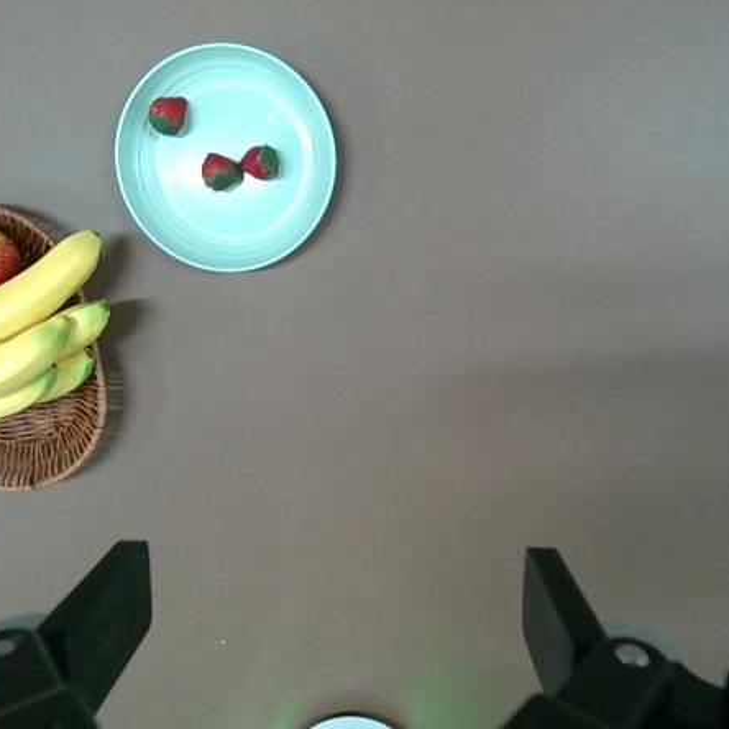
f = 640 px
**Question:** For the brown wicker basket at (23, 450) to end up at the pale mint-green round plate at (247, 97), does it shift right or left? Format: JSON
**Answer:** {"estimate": "right"}

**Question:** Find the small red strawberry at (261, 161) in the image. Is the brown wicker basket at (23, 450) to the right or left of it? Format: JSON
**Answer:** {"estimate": "left"}

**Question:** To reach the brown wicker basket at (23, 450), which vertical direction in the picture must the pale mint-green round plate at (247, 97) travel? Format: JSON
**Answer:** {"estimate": "down"}

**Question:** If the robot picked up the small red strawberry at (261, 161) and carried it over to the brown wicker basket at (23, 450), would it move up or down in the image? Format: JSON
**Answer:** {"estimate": "down"}

